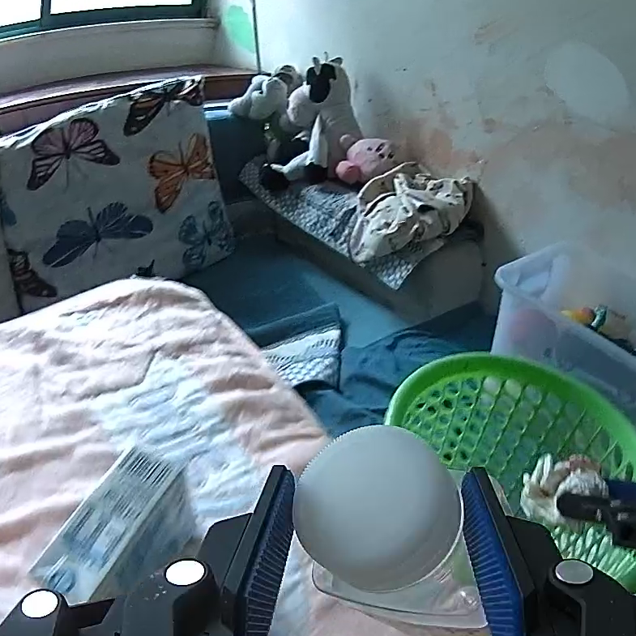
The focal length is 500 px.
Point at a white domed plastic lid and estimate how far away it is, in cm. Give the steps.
Pixel: (377, 503)
Edge pixels: (320, 452), (435, 566)
Span in the image = sqrt((435 - 320)**2 + (566 - 452)**2) = 162 px
True span ~ 3.8 cm
Depth = focal length * true span / span in the image = 500 * 3.8 / 162 = 11.7 cm
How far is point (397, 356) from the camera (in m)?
0.993
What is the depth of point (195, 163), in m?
1.125
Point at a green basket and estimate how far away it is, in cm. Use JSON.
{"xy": [495, 411], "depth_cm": 51.6}
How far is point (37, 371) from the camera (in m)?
0.391
